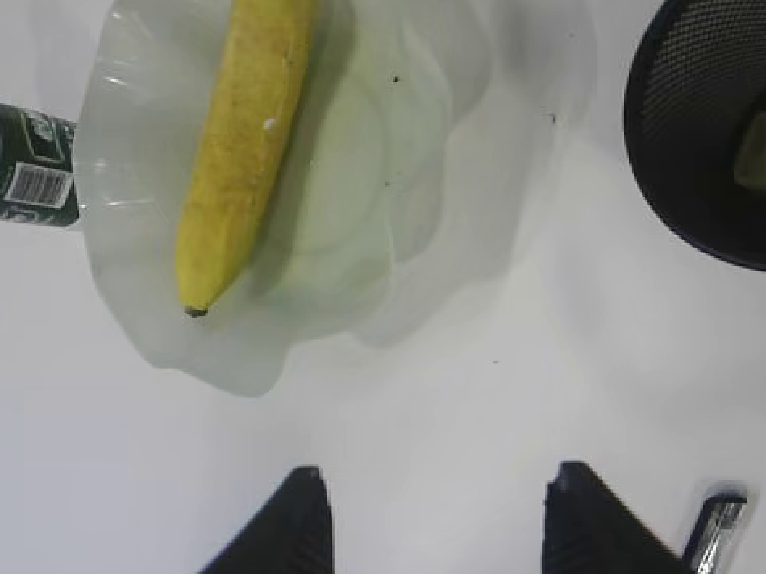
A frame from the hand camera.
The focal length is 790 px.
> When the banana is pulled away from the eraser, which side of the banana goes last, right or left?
right
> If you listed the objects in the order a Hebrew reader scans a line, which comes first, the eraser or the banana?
the eraser
